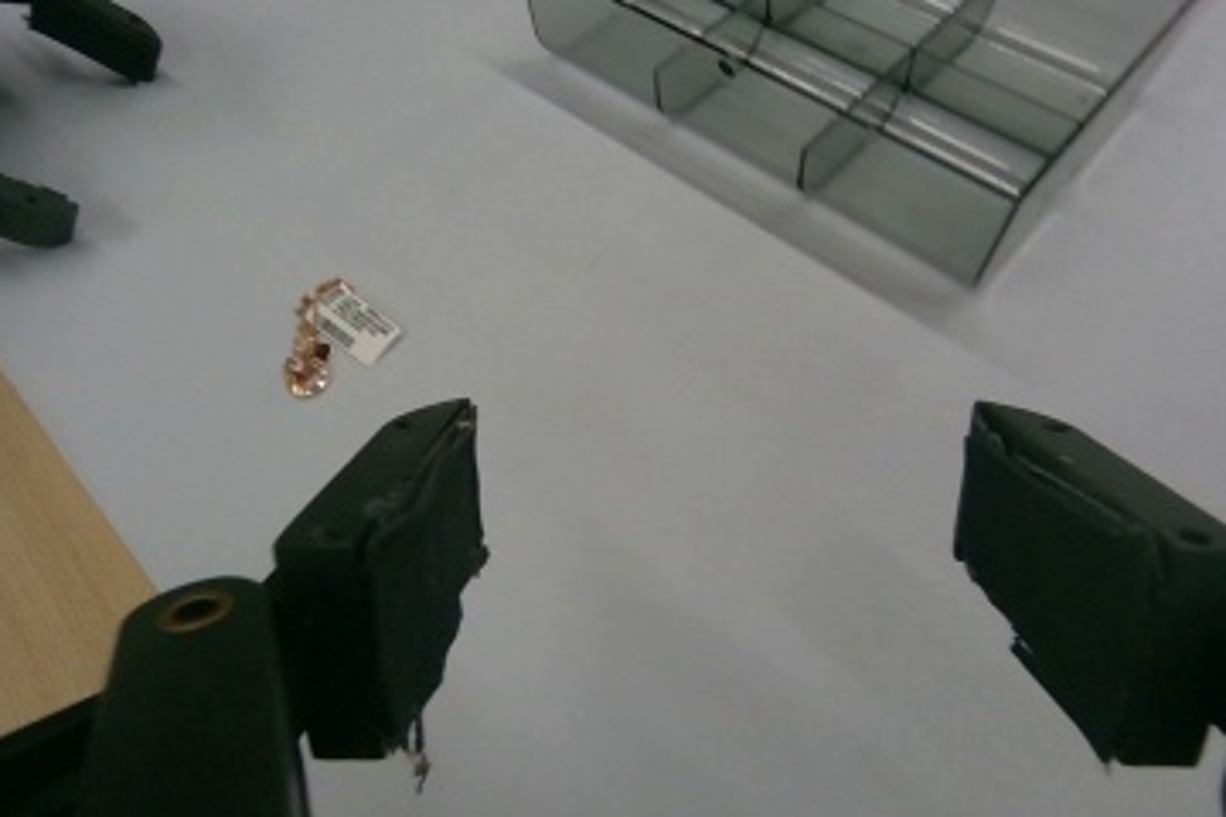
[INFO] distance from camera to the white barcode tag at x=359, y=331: 23 centimetres
